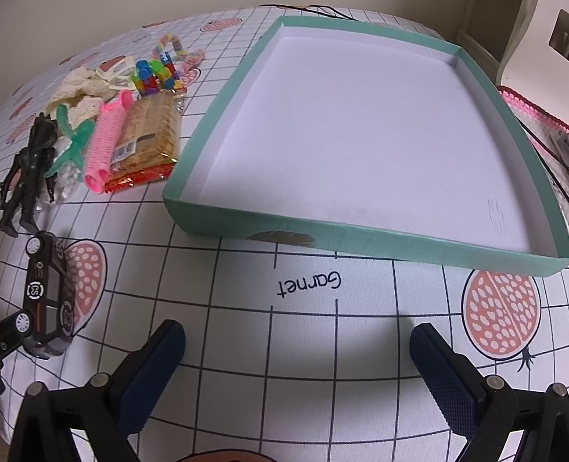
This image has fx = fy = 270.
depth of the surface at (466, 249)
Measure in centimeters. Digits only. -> 10.1
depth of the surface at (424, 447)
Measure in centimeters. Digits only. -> 7.8
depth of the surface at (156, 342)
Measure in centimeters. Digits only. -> 8.5
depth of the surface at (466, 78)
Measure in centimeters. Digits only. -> 21.9
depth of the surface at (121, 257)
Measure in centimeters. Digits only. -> 13.2
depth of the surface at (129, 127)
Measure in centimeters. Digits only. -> 15.2
